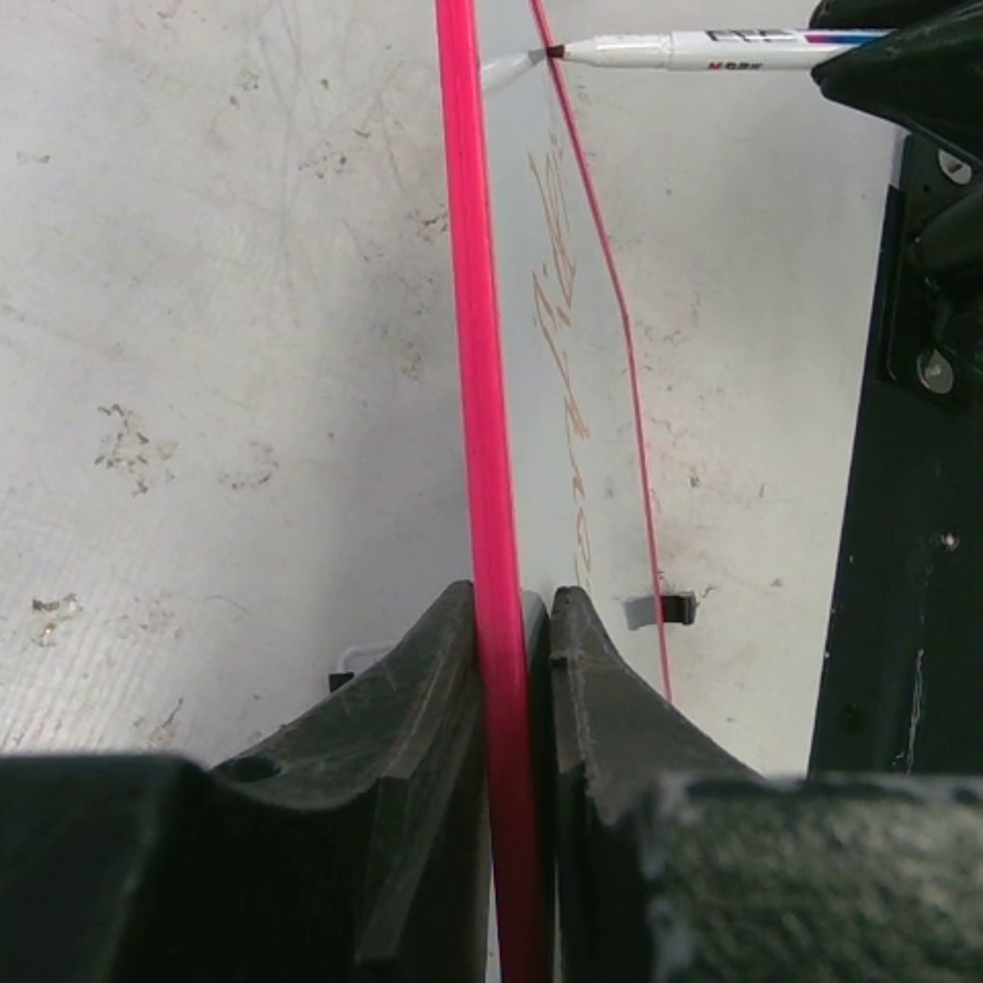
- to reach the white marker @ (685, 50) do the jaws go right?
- yep
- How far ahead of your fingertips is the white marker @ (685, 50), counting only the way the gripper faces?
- 16.6 centimeters
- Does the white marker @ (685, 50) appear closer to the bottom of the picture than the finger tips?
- nope
